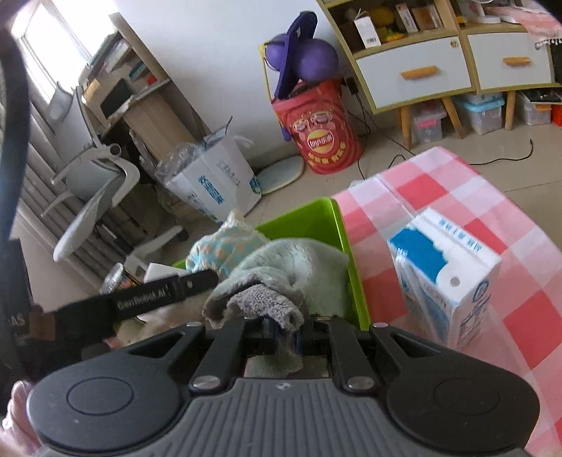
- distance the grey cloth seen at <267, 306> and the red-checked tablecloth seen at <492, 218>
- Going straight from the grey cloth seen at <267, 306> to the red-checked tablecloth seen at <492, 218> covers 0.267 m.
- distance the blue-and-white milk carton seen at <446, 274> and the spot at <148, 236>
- Going straight from the blue-and-white milk carton seen at <446, 274> to the spot at <148, 236> covers 1.680 m.
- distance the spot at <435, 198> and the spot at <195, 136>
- Going straight from the spot at <435, 198> to the spot at <195, 136> covers 1.362 m.
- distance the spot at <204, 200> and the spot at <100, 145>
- Going straight from the spot at <204, 200> to the spot at <100, 145> covers 0.560 m.
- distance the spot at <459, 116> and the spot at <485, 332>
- Going straight from the spot at <459, 116> to the spot at <485, 332> covers 0.933 m.
